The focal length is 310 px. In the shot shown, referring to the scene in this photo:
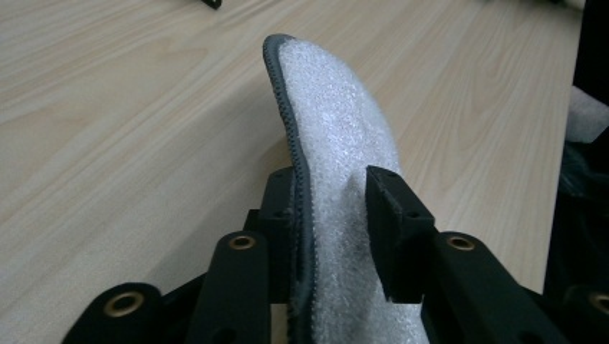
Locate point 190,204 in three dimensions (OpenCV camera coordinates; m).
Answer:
(-0.053, 0.015, 0.144)

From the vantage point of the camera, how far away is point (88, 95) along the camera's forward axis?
0.159m

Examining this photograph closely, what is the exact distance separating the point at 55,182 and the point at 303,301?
4.80 inches

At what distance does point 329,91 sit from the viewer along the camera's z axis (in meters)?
0.148

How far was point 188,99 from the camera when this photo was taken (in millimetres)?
172

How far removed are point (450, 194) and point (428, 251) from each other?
0.404 feet

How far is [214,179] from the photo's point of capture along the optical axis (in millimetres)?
153

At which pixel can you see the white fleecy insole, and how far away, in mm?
(338, 144), 129 mm

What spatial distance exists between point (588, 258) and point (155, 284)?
31.8 cm

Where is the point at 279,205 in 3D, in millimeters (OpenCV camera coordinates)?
(-7, 9, 81)

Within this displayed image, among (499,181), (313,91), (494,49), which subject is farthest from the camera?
(494,49)

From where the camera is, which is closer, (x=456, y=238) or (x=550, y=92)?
(x=456, y=238)

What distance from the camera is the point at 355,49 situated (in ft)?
0.755

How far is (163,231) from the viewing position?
0.443ft

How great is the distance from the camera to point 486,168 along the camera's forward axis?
0.664 feet

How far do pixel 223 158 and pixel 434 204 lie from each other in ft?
0.394

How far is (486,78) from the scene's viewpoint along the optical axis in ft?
0.835

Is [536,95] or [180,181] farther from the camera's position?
[536,95]
